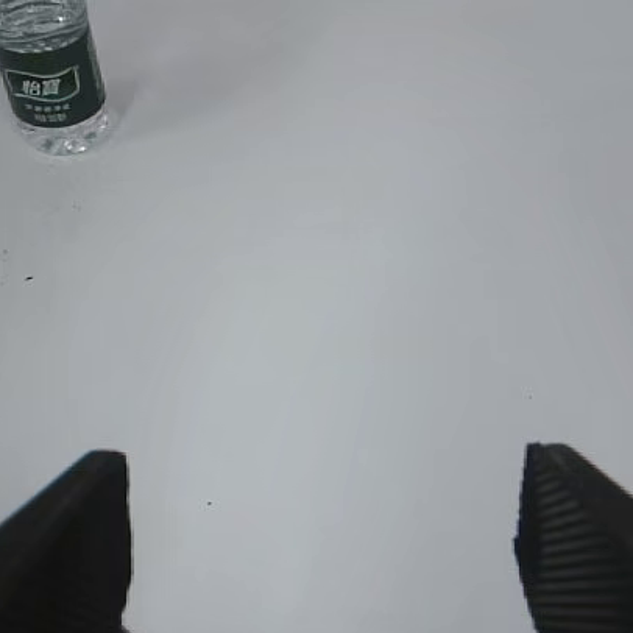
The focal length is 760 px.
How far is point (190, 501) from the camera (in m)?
0.36
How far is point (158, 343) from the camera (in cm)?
41.6
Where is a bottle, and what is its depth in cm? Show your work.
Pixel: (41, 38)
Endpoints: (4, 82), (97, 61)
Size in the image = sqrt((97 - 4)^2 + (82 - 61)^2) = 95 px
True size ≈ 5.5 cm
Distance from the camera = focal length * true size / size in the image = 760 * 5.5 / 95 = 44.0 cm
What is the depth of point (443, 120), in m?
0.54
